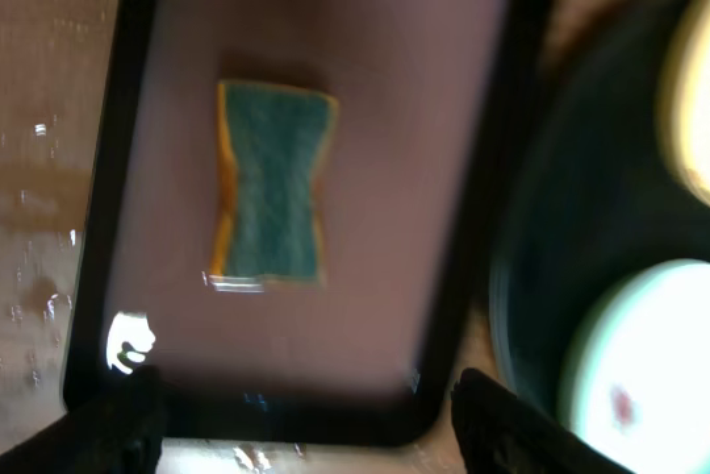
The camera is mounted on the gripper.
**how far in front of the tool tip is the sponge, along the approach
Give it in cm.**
11.4 centimeters ahead.

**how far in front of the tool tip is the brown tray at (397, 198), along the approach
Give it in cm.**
15.2 centimeters ahead.

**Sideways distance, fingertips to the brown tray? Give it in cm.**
Roughly 5.0 centimeters to the right for the brown tray.

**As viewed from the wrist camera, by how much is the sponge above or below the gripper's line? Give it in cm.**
Roughly 0.9 centimeters up.

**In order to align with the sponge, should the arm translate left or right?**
Left, judging by the image.

